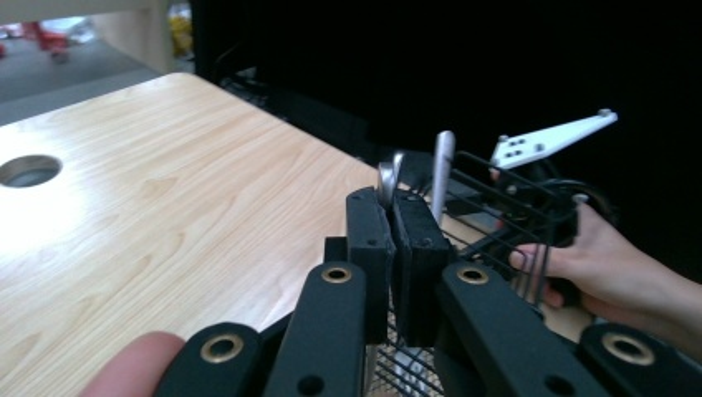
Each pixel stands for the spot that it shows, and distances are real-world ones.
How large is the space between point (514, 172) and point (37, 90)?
1984 millimetres

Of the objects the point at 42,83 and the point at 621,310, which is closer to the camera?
the point at 621,310

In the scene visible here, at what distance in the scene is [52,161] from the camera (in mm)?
354

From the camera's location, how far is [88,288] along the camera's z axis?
0.267 m

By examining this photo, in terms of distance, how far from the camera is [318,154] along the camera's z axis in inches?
17.43

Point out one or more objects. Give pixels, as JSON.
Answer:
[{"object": "utensil handle", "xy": [384, 181]}]

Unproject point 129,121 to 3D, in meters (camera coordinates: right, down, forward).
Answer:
(-0.260, -0.091, 0.420)

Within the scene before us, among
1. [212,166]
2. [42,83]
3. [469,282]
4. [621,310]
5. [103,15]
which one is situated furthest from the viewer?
[103,15]

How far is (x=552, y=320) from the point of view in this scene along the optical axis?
12.71 inches

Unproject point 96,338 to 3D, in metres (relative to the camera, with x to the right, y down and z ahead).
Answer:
(-0.174, 0.095, 0.243)

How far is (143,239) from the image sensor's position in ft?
1.008

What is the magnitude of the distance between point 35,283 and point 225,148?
0.216 metres

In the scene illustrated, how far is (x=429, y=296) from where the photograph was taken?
0.267ft

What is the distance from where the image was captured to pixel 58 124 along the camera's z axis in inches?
15.52

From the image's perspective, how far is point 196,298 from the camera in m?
0.278

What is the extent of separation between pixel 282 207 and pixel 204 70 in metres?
1.323

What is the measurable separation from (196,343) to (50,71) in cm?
218.0

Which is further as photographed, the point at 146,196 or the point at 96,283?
the point at 146,196
